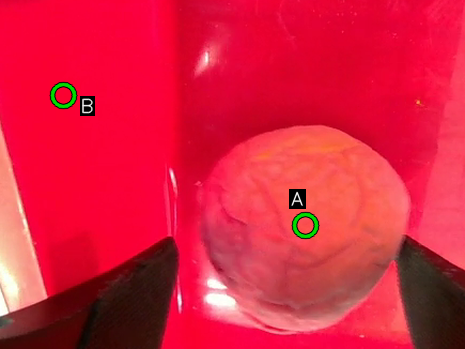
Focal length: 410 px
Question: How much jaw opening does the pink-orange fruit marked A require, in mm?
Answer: about 67 mm

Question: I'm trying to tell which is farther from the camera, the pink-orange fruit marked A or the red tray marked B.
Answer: the pink-orange fruit

